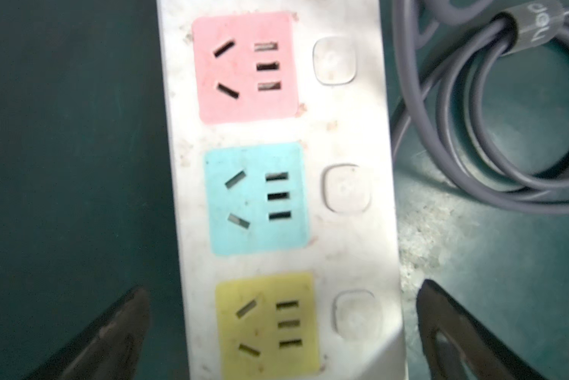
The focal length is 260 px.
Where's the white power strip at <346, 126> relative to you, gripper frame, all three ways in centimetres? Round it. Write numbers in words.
three centimetres to the right; six centimetres up; two centimetres forward

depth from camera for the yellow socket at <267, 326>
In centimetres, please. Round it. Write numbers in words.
nine centimetres

